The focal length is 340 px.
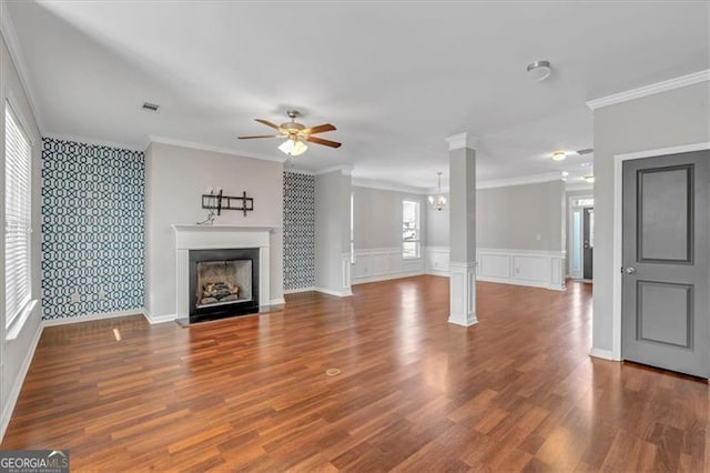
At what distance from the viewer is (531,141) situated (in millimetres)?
5094

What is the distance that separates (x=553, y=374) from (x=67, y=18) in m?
4.72

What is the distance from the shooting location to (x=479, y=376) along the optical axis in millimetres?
3094

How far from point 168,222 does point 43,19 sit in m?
3.18

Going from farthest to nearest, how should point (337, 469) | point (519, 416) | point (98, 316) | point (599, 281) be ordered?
point (98, 316), point (599, 281), point (519, 416), point (337, 469)

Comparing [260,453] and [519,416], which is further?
[519,416]

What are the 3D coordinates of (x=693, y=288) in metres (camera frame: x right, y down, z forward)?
(3.06, 0.47, 3.03)

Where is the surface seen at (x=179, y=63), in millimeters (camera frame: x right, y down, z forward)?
(-1450, -1422, 2768)

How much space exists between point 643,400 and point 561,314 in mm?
2943

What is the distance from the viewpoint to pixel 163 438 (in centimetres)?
218

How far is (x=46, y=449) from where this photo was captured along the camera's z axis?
6.78 ft

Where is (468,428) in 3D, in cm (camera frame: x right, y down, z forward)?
(77, 130, 228)

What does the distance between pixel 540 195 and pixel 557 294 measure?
2414mm

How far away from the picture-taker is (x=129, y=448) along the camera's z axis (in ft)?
6.80

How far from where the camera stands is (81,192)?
492 cm

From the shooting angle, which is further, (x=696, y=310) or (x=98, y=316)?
(x=98, y=316)

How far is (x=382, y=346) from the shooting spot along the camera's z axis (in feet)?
12.8

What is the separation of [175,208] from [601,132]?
18.4 ft

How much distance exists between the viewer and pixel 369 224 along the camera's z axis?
9.09 m

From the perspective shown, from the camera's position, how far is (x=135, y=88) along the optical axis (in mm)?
3234

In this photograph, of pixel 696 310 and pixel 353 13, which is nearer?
pixel 353 13

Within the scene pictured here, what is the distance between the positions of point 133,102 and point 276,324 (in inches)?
127

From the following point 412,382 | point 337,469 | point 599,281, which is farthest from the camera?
point 599,281
